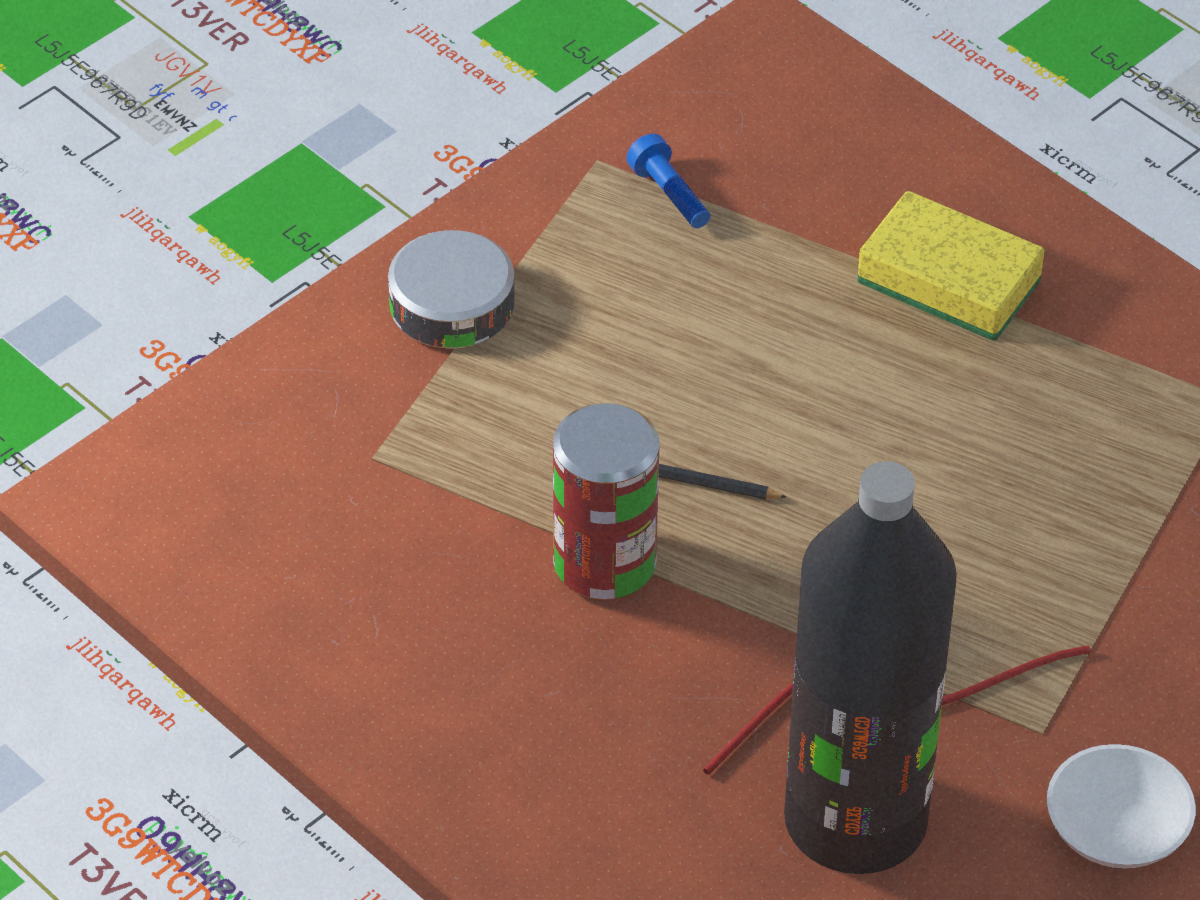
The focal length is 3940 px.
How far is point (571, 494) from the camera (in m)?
2.441
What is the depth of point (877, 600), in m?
2.193
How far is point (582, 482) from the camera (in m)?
2.425
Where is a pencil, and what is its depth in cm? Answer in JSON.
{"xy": [718, 482], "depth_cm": 256.6}
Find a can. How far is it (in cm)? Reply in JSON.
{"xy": [605, 500], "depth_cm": 243.3}
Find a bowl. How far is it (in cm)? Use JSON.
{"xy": [1120, 805], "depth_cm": 240.4}
